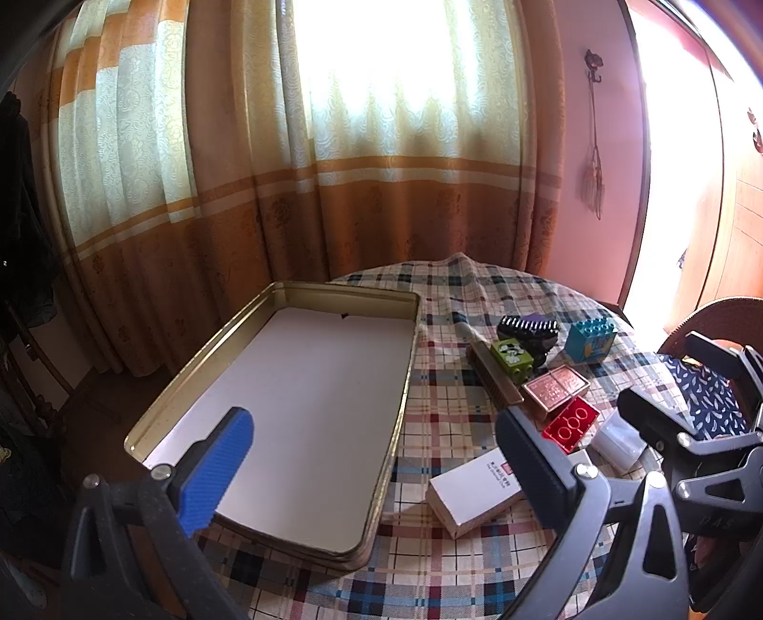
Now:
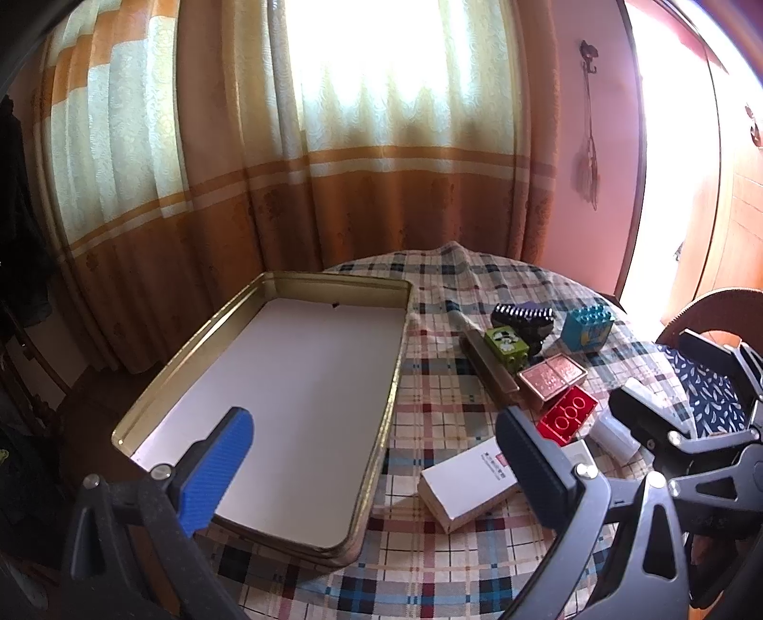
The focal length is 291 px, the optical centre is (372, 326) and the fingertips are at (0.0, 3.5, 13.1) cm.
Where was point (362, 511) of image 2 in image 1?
[374, 517]
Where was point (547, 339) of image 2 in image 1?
[551, 351]
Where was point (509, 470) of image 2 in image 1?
[513, 478]
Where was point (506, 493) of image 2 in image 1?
[510, 501]
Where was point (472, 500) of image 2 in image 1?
[478, 506]
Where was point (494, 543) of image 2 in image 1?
[499, 548]
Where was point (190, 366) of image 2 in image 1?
[201, 373]
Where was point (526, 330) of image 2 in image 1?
[531, 342]
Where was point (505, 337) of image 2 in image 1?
[510, 349]
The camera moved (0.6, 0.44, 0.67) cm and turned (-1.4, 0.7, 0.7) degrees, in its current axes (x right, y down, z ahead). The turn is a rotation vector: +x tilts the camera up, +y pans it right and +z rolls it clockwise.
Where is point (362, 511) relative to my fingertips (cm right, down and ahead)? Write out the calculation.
Same point in image 1: (374, 517)
Lens distortion: too large to triangulate
Depth by eye ≈ 12.6 cm
Right of the camera ≈ -0.5 cm
Down from the camera ≈ 9.4 cm
Offset = (right, down, depth) - fingertips = (-0.5, 9.4, 12.6) - (0.0, 3.5, 13.1) = (-0.5, 5.9, -0.5) cm
Between the fingers? no
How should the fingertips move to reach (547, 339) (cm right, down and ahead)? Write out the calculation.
Same point in image 1: (551, 351)
Lens distortion: too large to triangulate
Depth by eye ≈ 29.7 cm
Right of the camera ≈ 20.5 cm
Down from the camera ≈ 1.6 cm
Offset = (right, down, depth) - fingertips = (20.5, 1.6, 29.7) - (0.0, 3.5, 13.1) = (20.5, -1.9, 16.6) cm
Between the fingers? no
